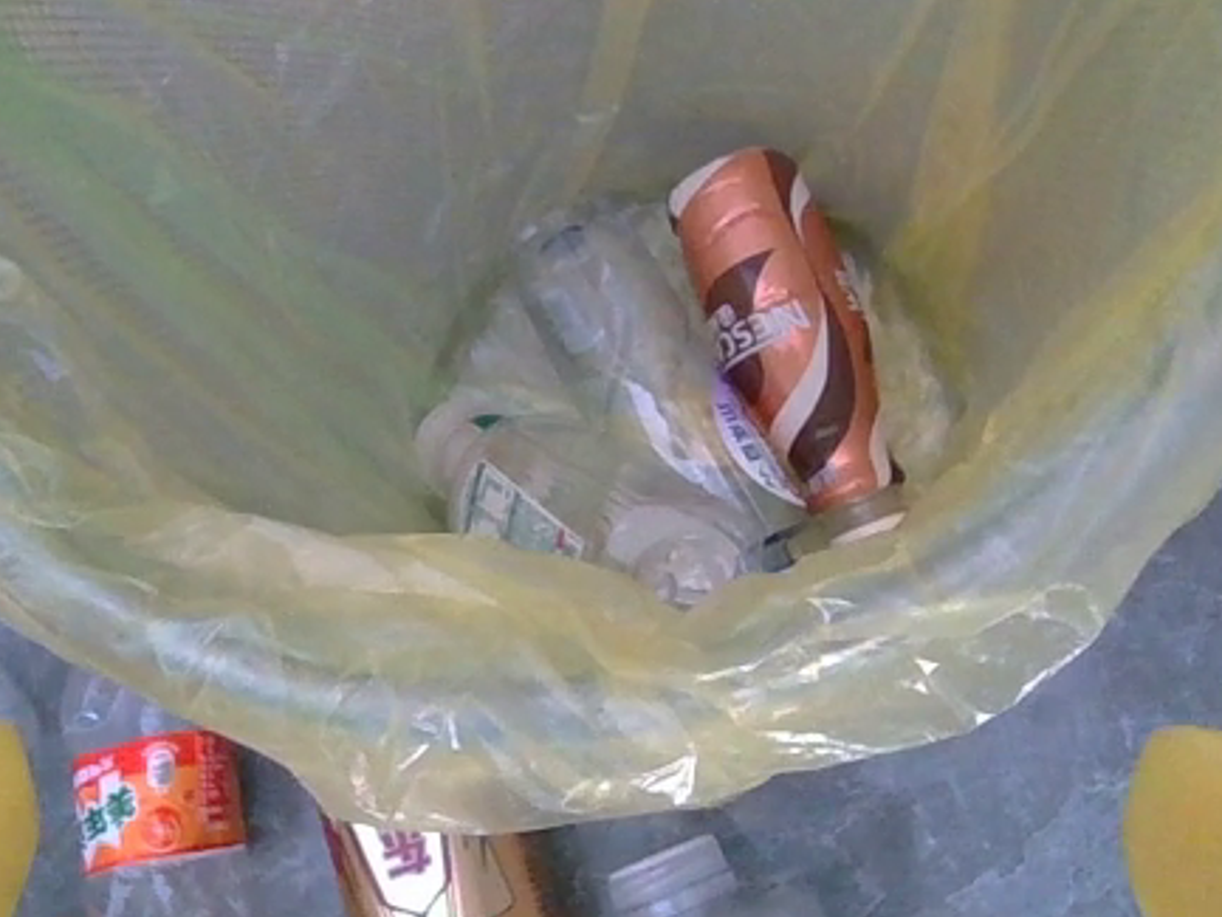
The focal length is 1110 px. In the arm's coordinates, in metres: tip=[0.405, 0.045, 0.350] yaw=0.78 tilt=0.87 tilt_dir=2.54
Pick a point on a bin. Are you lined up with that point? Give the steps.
Bin: at (594, 681)
Where the gripper would land, going straight down: (667, 791)
Gap right in the image: about -0.008 m
Gap up in the image: about 0.013 m
Image right, in the arm's axes = (cos(yaw), sin(yaw)) = (cos(0.78), sin(0.78)) = (0.711, 0.703)
Image up, in the arm's axes = (-sin(yaw), cos(yaw)) = (-0.703, 0.711)
Move = gap right * image right + gap up * image up = -0.008 * (0.711, 0.703) + 0.013 * (-0.703, 0.711) = (-0.015, 0.004) m
Goal = tip + move = (0.405, 0.045) + (-0.015, 0.004) = (0.390, 0.049) m
Length of the move = sqrt((-0.015)^2 + 0.004^2) = 0.016 m
Lined up (within 0.02 m)? 0.016 < 0.02, so yes
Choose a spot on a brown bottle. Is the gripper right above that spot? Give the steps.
Brown bottle: at (780, 331)
Where the gripper would land, going straight down: (667, 791)
Gap right in the image: about 0.015 m
Gap up in the image: about 0.161 m
Image right, in the arm's axes = (cos(yaw), sin(yaw)) = (cos(0.78), sin(0.78)) = (0.711, 0.703)
Image up, in the arm's axes = (-sin(yaw), cos(yaw)) = (-0.703, 0.711)
Move = gap right * image right + gap up * image up = 0.015 * (0.711, 0.703) + 0.161 * (-0.703, 0.711) = (-0.103, 0.125) m
Goal = tip + move = (0.405, 0.045) + (-0.103, 0.125) = (0.302, 0.170) m
Length of the move = sqrt((-0.103)^2 + 0.125^2) = 0.162 m
Lined up (within 0.02 m)? 0.162 >= 0.02, so no
